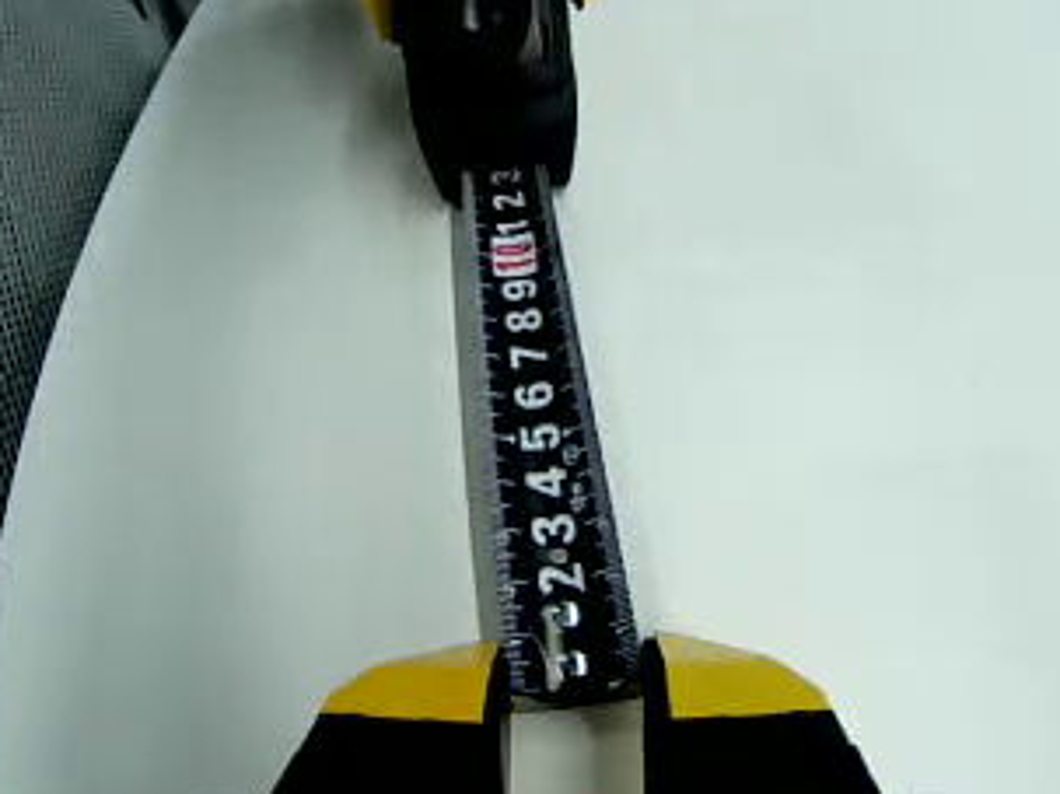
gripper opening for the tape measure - 1.0 inches.
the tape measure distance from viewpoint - 5.2 inches.
